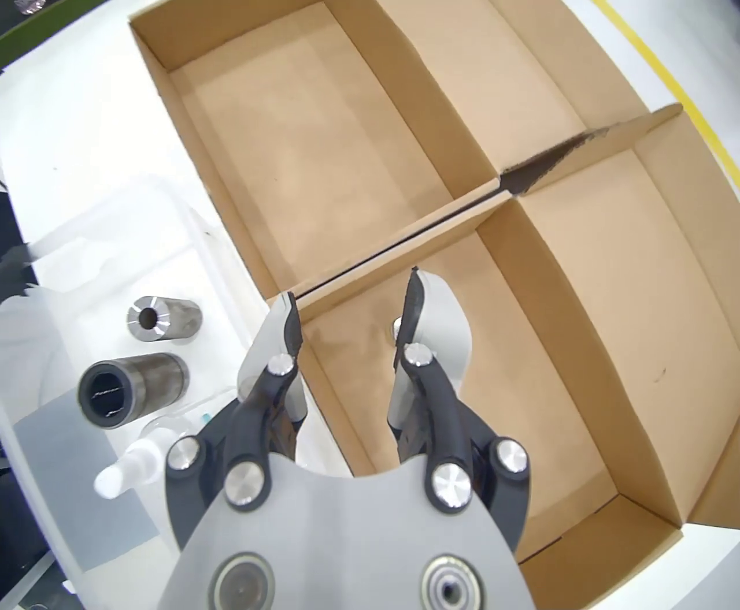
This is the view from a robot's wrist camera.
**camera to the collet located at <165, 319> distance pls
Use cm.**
About 21.9 centimeters

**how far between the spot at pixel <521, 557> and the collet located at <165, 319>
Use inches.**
About 15.5 inches

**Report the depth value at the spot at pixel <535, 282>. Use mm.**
About 237 millimeters

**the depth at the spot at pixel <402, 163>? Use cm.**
About 28.3 centimeters

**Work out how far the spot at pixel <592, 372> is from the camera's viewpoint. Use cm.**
About 22.0 centimeters

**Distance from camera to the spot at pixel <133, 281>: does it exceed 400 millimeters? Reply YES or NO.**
NO

